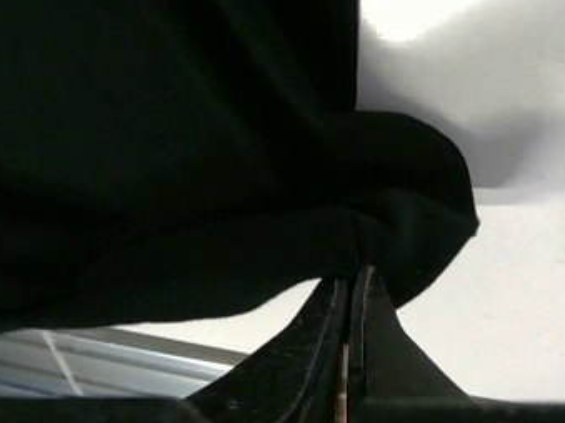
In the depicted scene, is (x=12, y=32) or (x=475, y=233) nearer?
(x=475, y=233)

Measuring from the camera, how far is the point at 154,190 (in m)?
0.291

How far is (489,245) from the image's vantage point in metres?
0.234

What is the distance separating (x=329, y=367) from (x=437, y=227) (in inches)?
4.66

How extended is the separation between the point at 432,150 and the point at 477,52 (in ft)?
0.120

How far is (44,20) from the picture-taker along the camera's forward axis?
10.32 inches

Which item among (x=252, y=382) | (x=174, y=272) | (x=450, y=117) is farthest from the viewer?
(x=174, y=272)

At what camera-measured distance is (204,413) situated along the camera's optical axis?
0.074 meters

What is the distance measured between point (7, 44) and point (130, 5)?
0.232 feet

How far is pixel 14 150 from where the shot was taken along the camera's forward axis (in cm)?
31.8

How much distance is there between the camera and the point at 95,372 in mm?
426

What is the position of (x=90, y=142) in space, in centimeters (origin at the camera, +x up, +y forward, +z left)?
(2.9, 29.1, 8.0)

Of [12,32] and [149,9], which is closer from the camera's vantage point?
[149,9]

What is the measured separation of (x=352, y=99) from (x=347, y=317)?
0.387 ft

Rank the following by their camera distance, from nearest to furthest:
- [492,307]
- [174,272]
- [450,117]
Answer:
[450,117] < [492,307] < [174,272]

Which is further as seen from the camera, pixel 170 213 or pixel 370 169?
pixel 170 213

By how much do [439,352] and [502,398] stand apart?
36 mm

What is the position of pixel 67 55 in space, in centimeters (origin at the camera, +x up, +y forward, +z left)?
(6.1, 26.7, 8.2)

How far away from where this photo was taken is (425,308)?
0.879 feet

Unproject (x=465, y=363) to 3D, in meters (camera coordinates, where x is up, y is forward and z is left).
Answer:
(-0.066, 0.277, -0.079)

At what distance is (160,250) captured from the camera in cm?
28.9

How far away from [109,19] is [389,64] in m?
0.105

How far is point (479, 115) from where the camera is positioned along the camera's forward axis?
205 mm
